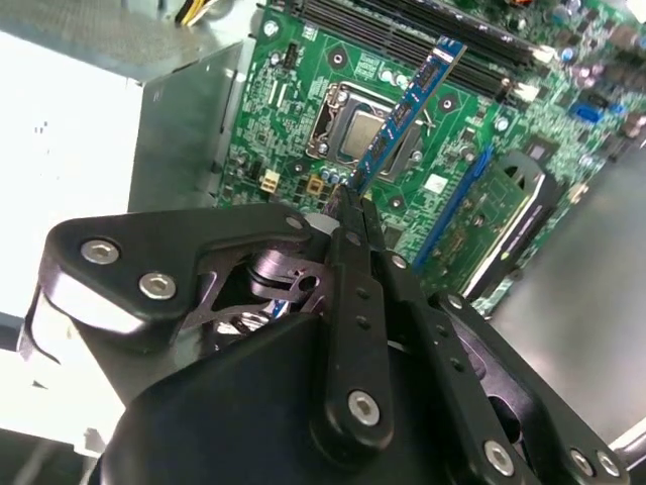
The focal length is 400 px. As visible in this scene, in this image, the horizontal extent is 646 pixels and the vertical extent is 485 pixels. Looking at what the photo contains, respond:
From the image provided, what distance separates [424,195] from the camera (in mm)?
287

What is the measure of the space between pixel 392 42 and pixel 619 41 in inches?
5.16

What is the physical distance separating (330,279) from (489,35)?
19.3cm

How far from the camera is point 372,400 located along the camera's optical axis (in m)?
0.068

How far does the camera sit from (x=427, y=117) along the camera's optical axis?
0.257 m

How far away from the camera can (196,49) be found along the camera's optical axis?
0.185 metres

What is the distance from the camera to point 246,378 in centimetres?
6.9

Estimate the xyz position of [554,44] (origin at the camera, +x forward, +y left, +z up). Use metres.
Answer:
(0.233, -0.138, 0.115)

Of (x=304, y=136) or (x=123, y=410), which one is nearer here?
(x=123, y=410)

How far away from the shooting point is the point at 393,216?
297 millimetres

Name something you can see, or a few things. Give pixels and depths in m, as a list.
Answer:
- stick [409,106]: 0.173 m
- square silver processor chip [355,130]: 0.259 m
- long black slot rails [424,34]: 0.234 m

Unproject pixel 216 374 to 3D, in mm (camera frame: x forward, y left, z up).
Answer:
(67, 18, -23)

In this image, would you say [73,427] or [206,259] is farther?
[73,427]

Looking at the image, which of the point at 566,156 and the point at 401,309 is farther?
the point at 566,156

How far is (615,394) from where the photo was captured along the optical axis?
0.216m

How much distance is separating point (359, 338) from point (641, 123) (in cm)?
26.7

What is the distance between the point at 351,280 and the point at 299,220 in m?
0.031

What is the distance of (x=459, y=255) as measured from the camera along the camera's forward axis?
0.252 meters
